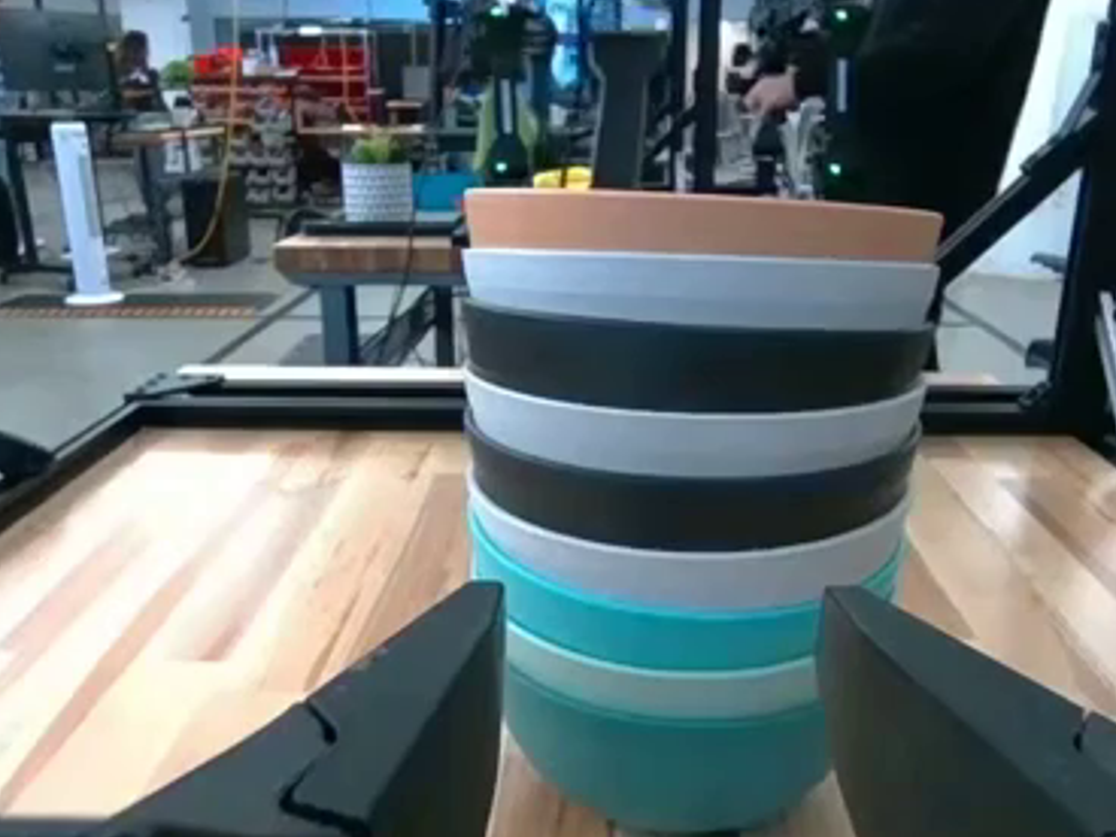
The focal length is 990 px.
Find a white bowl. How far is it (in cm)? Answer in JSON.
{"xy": [692, 289], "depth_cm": 24.0}
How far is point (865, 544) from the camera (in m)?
0.280
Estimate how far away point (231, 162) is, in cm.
545.7
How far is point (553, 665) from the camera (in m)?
0.282
